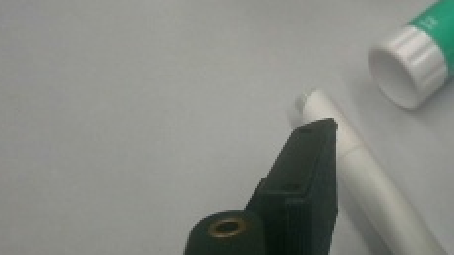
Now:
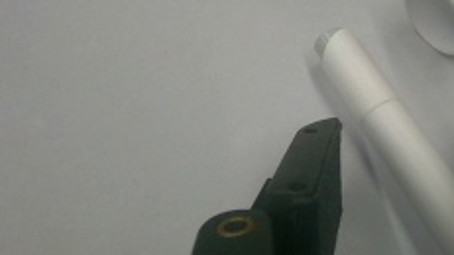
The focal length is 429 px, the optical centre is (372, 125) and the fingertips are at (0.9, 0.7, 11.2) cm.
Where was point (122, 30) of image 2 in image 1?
[126, 92]
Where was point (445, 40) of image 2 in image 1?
[403, 97]
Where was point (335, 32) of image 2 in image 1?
[312, 92]
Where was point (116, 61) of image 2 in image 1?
[121, 119]
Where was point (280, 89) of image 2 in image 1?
[265, 140]
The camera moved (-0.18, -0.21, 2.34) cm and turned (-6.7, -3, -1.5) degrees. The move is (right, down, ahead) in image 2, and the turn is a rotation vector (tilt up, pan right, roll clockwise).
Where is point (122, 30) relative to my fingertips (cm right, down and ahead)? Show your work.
In image 1: (126, 92)
Lens distortion: small
Corrected for the turn = (126, 92) rotated by (6.7, 3, 1.5) degrees = (153, 36)
Disparity in x = 153 - 122 = 31 px
Pixels from centre = 153 - 372 = -219 px
Depth = (focal length * move right - pixels from centre * move ahead) / disparity = (429 * (-0.18) - (-219) * 2.34) / 31 = (-77.22 - (-512.46)) / 31 = 435.24 / 31 = 14.0 cm
Right of the camera = (x - centre x) * depth / focal length = (122 - 372) * 14.0 / 429 = -8.2 cm
Down from the camera = (y - centre y) * depth / focal length = (30 - 125) * 14.0 / 429 = -3.1 cm
From the fingertips = (right, down, depth) - fingertips = (-8.2, -3.1, 14.0) - (0.9, 0.7, 11.2) = (-9.1, -3.8, 2.8) cm
Would closing now pinch that exact spot? no
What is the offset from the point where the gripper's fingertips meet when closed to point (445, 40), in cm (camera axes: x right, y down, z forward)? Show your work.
In image 1: (403, 97)
Lens distortion: small
Corrected for the turn = (403, 97) rotated by (6.7, 3, 1.5) degrees = (428, 47)
Disparity in x = 428 - 445 = -17 px
Pixels from centre = 428 - 372 = 56 px
Depth = (focal length * move right - pixels from centre * move ahead) / disparity = (429 * (-0.18) - 56 * 2.34) / (-17) = (-77.22 - 131.04) / (-17) = -208.26 / (-17) = 12.3 cm
Right of the camera = (x - centre x) * depth / focal length = (445 - 372) * 12.3 / 429 = 2.1 cm
Down from the camera = (y - centre y) * depth / focal length = (40 - 125) * 12.3 / 429 = -2.4 cm
From the fingertips = (right, down, depth) - fingertips = (2.1, -2.4, 12.3) - (0.9, 0.7, 11.2) = (1.2, -3.1, 1.1) cm
Would closing now pinch that exact spot? no
